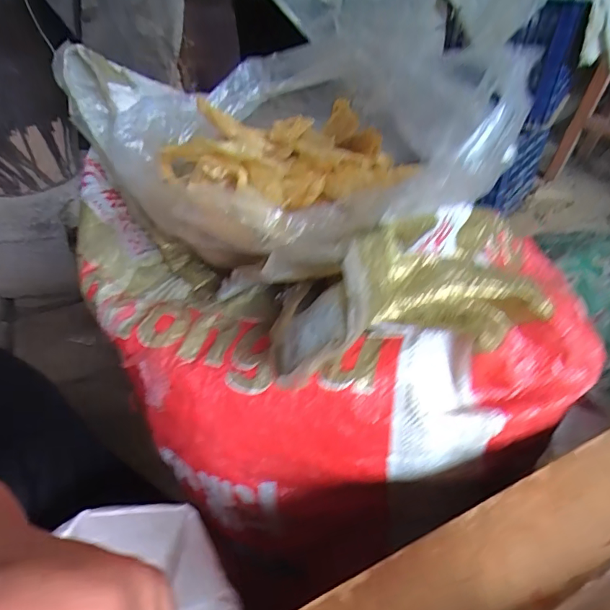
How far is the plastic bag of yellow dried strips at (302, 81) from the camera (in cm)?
33.6
